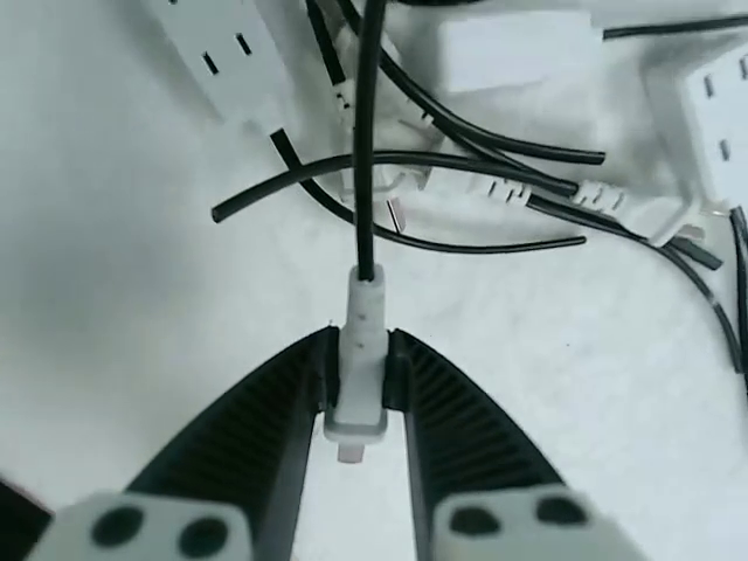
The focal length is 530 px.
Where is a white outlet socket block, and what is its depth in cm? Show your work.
Location: (222, 53)
Edges: (192, 77), (266, 28)
Span in pixels = √((266 − 192)² + (77 − 28)²) = 89 px
Physical span ≈ 2.7 cm
Distance from the camera = focal length × physical span ÷ span in pixels = 530 × 2.7 ÷ 89 = 16.1 cm
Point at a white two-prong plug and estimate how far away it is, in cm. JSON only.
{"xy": [357, 396], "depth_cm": 12.8}
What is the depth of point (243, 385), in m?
0.110
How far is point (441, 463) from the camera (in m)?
0.089
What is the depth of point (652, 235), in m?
0.188
